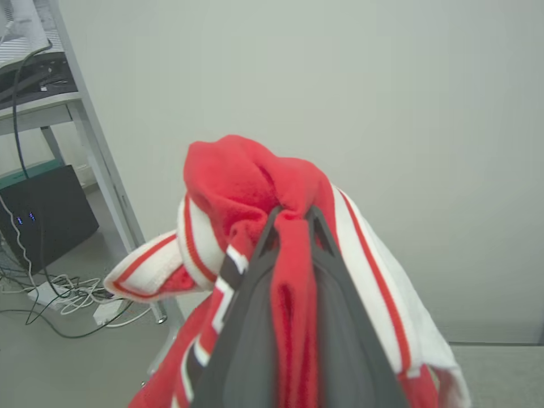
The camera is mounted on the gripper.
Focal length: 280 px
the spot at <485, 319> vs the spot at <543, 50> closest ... spot at <543, 50>
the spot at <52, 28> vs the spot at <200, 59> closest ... spot at <200, 59>
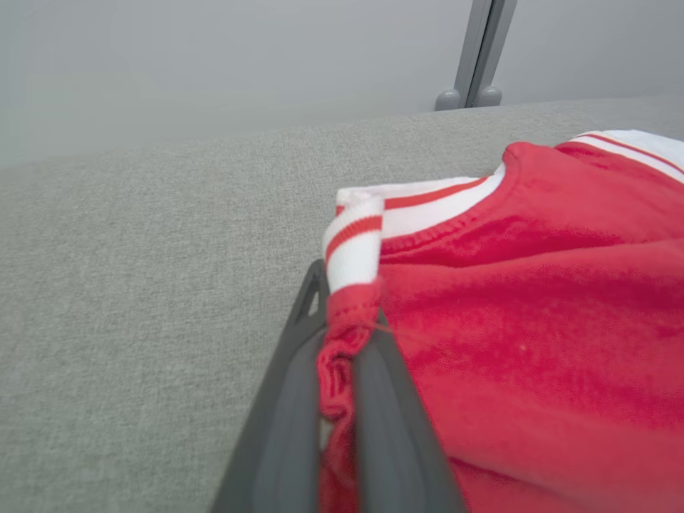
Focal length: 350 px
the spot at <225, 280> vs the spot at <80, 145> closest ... spot at <225, 280>
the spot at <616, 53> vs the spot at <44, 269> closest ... spot at <44, 269>
